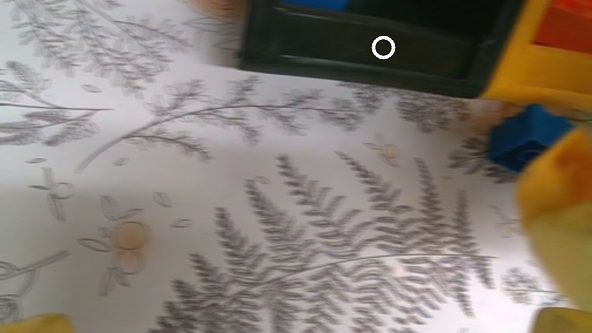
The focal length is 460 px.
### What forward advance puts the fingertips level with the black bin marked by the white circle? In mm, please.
127

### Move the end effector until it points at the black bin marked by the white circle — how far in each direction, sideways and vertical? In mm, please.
right: 36, up: 32

